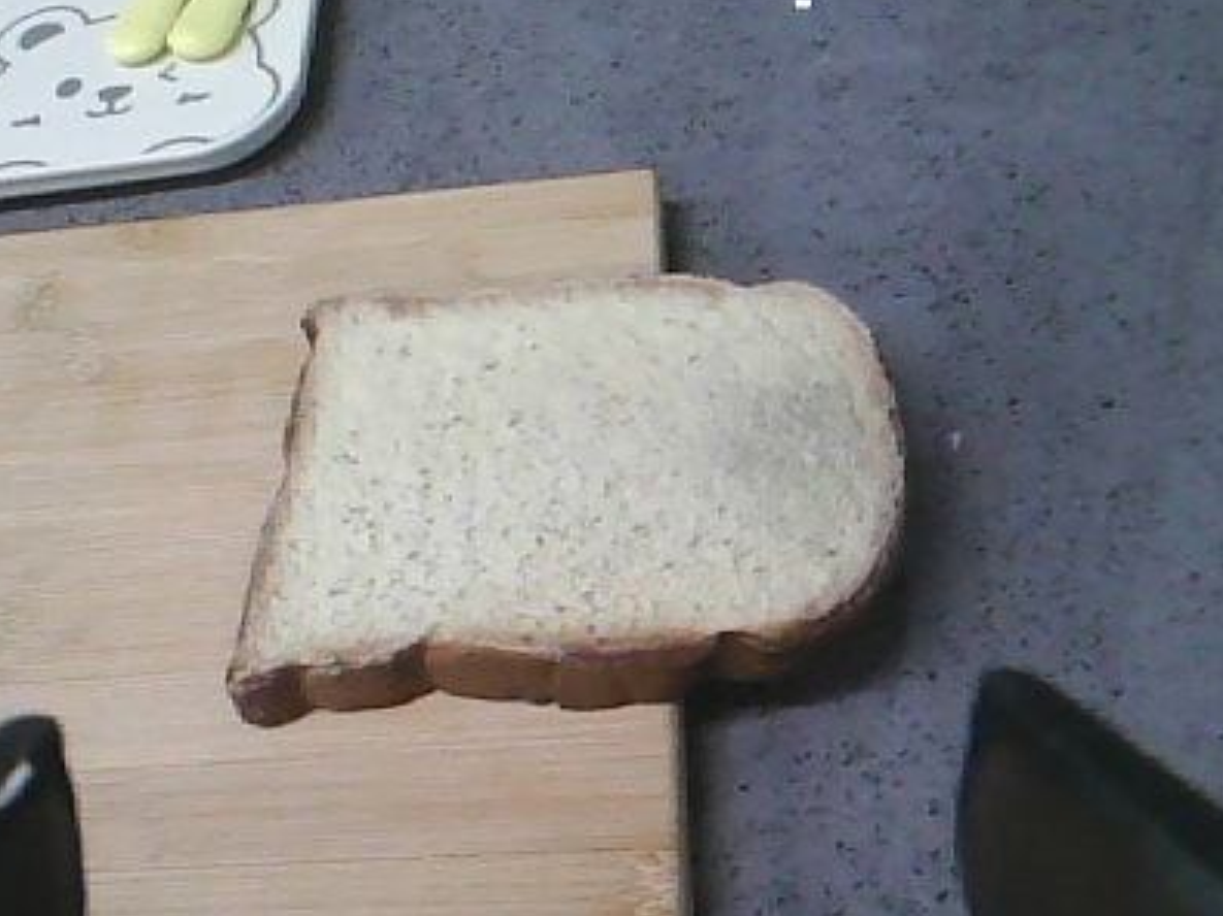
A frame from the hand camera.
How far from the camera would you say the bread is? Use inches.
12.7 inches
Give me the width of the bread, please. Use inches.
5.3 inches
